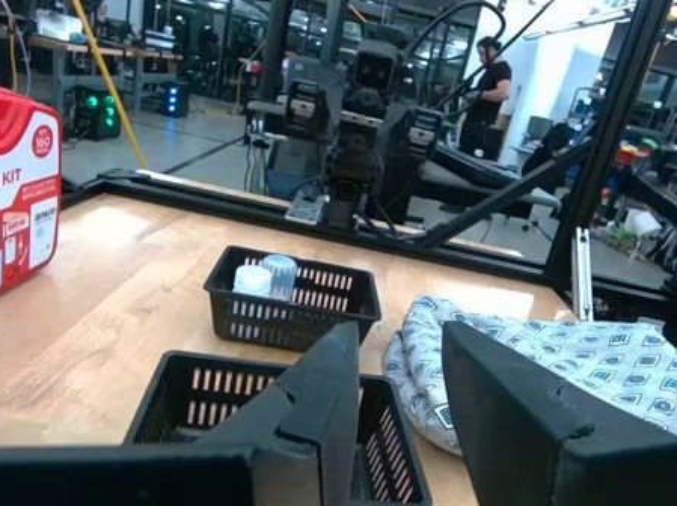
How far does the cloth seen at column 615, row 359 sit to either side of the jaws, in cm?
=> 24.2 right
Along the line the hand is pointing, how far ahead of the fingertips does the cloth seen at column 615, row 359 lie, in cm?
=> 31.4
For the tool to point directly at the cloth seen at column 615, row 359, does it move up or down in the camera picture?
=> down
